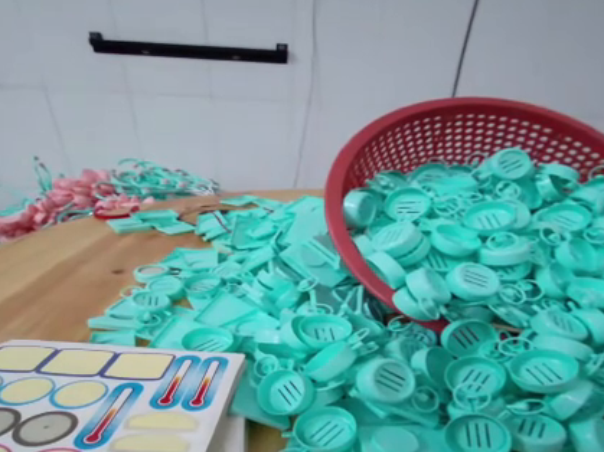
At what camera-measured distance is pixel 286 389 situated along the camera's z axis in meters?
0.345

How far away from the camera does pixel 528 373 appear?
1.054 feet

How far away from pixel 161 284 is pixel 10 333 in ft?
0.570

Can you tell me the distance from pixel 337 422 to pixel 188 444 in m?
0.121

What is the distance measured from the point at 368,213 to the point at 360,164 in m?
0.089

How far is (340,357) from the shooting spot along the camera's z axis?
1.124 ft

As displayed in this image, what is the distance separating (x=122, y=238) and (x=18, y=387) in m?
0.488

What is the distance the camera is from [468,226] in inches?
18.09

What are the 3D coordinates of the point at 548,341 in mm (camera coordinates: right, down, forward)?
(205, 124, 346)

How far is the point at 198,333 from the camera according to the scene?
424mm

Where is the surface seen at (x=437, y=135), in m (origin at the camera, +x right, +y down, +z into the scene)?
(0.168, -0.141, 0.607)

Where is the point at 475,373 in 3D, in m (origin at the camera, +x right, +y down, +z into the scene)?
(0.147, 0.163, 0.349)

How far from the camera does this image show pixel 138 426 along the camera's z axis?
0.274 metres

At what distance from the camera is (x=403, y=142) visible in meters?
0.591

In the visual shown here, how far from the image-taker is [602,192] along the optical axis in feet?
1.748

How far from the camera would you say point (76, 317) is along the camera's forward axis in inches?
20.22
